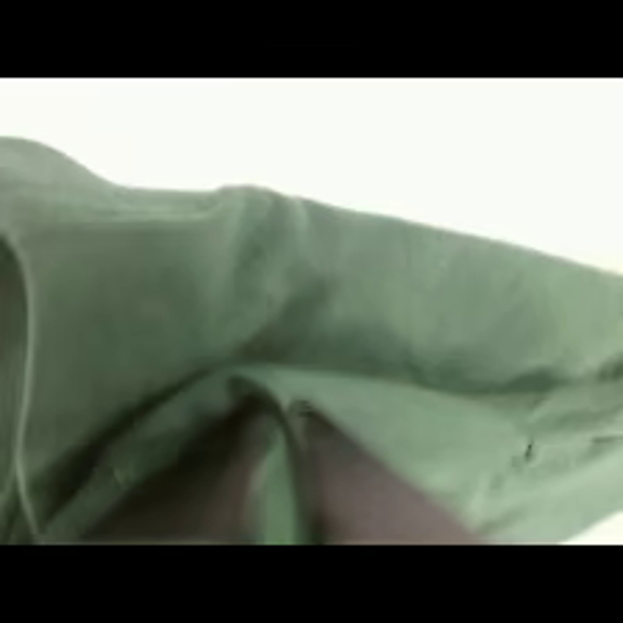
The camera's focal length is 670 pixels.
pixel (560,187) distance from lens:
29.2 cm.
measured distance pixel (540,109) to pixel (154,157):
16.5 cm.
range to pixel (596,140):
29.4 cm.
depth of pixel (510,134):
25.8 cm.
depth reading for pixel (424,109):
22.6 cm.
